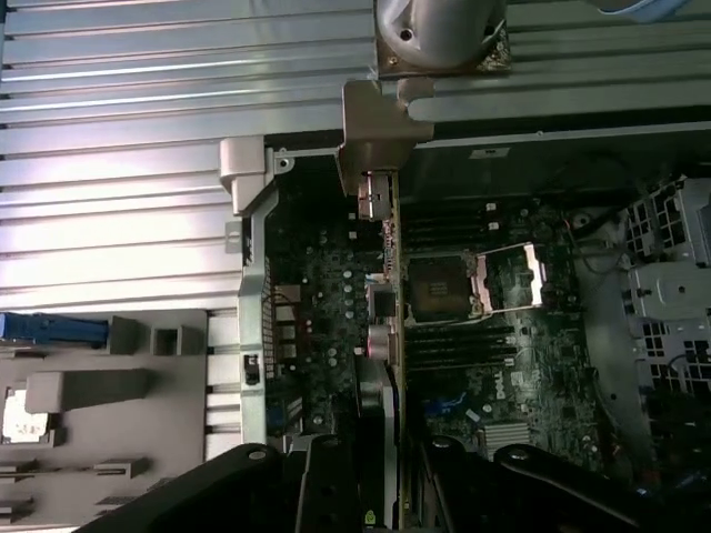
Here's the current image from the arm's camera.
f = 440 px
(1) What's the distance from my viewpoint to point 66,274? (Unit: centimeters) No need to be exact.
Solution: 48 cm
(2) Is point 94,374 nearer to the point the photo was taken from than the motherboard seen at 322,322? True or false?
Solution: true
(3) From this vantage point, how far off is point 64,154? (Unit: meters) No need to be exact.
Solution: 0.51 m
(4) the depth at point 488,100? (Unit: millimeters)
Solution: 507 mm
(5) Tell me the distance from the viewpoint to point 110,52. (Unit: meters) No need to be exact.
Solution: 0.53 m
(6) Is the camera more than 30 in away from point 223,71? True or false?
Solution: false
